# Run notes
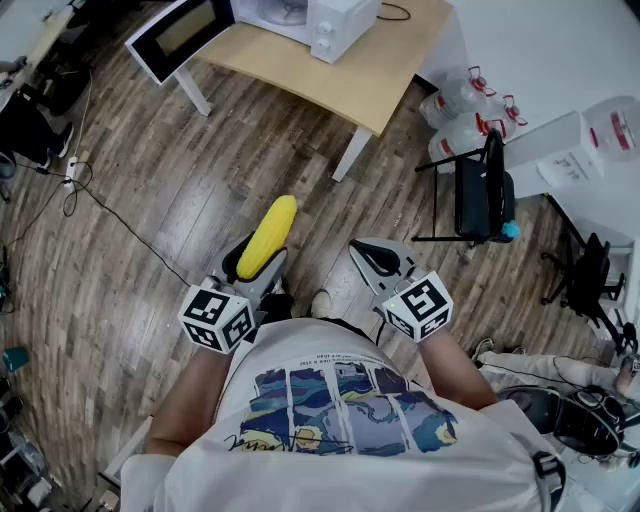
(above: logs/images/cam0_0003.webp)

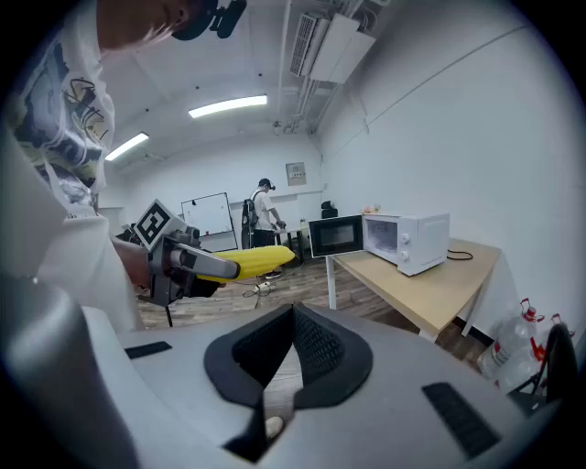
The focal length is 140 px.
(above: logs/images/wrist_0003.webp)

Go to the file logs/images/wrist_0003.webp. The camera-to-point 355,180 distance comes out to 2.10 meters.
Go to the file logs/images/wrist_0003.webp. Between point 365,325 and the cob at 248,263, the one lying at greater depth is the cob at 248,263.
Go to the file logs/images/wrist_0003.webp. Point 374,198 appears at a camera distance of 1.76 meters.
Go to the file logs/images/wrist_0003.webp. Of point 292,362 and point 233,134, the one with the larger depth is point 233,134.
